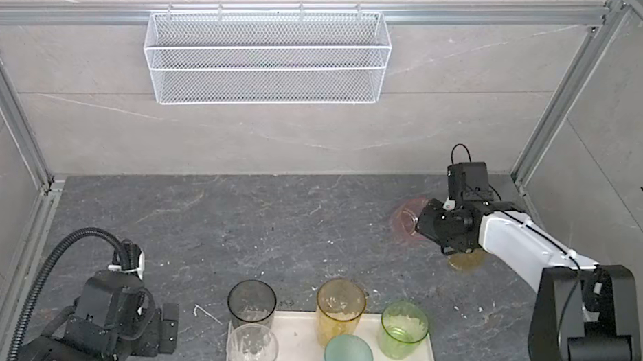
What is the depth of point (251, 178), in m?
1.239
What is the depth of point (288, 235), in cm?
112.1
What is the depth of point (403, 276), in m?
1.052
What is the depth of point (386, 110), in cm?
112.9
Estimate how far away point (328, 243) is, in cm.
110.6
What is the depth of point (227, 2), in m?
0.934
